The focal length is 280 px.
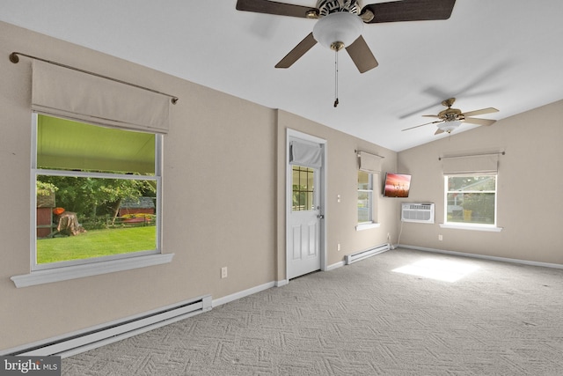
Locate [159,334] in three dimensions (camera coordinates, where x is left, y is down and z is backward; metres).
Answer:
(1.10, 1.31, -2.49)

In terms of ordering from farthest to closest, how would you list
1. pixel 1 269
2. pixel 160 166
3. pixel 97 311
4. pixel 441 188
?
1. pixel 441 188
2. pixel 160 166
3. pixel 97 311
4. pixel 1 269

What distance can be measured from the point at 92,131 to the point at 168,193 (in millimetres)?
816

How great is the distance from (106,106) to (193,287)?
1.89m

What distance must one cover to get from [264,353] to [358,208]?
13.4 feet

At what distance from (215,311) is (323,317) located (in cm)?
115

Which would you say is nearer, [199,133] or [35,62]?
[35,62]

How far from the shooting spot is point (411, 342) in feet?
7.88

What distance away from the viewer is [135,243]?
2.65 meters

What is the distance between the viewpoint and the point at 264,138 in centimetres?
369

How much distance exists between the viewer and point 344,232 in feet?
16.7

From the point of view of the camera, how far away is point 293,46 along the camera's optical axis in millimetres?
2531

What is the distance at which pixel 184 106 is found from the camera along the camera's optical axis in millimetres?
2854

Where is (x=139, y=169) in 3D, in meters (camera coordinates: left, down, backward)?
(1.36, -0.18, -2.64)

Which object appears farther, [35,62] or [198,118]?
[198,118]

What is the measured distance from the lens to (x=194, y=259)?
2.93m

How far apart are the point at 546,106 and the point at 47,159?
7.34 meters

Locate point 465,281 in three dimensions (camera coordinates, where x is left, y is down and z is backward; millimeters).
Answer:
(-2769, 1401, -4156)

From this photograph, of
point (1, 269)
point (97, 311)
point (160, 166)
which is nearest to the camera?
point (1, 269)

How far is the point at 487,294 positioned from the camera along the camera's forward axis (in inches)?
142

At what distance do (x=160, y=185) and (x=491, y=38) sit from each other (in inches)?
140

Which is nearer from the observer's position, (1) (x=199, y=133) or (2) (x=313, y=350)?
(2) (x=313, y=350)

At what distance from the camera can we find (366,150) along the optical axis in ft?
18.9
